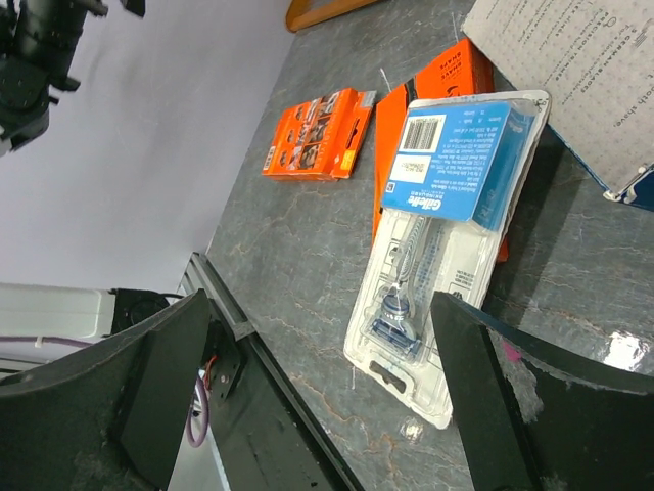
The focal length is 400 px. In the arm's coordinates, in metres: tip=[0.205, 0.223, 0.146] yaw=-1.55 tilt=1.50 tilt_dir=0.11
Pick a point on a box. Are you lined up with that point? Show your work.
Box: at (587, 51)
Where the gripper would land, going straight down: (514, 366)
Offset right in the image ≈ 0.102 m
Offset up in the image ≈ 0.119 m
Image right, in the arm's axes = (cos(yaw), sin(yaw)) = (cos(-1.55), sin(-1.55)) = (0.021, -1.000)
Image up, in the arm's axes = (-sin(yaw), cos(yaw)) = (1.000, 0.021)
Move = offset right · image right + offset up · image up = 0.102 · (0.021, -1.000) + 0.119 · (1.000, 0.021) = (0.121, -0.100) m
New position = tip + move = (0.205, 0.223) + (0.121, -0.100) = (0.326, 0.123) m
Distance to move = √(0.121² + (-0.100)²) = 0.157 m
Lined up (within 0.02 m)? 0.157 ≥ 0.02, so no
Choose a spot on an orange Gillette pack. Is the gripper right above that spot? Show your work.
Orange Gillette pack: at (321, 132)
Where the gripper would land, going straight down: (514, 366)
Offset right in the image ≈ -0.129 m
Offset up in the image ≈ 0.290 m
Image right, in the arm's axes = (cos(yaw), sin(yaw)) = (cos(-1.55), sin(-1.55)) = (0.021, -1.000)
Image up, in the arm's axes = (-sin(yaw), cos(yaw)) = (1.000, 0.021)
Move = offset right · image right + offset up · image up = -0.129 · (0.021, -1.000) + 0.290 · (1.000, 0.021) = (0.287, 0.135) m
New position = tip + move = (0.205, 0.223) + (0.287, 0.135) = (0.492, 0.358) m
Distance to move = √(0.287² + 0.135²) = 0.317 m
Lined up (within 0.02 m)? 0.317 ≥ 0.02, so no
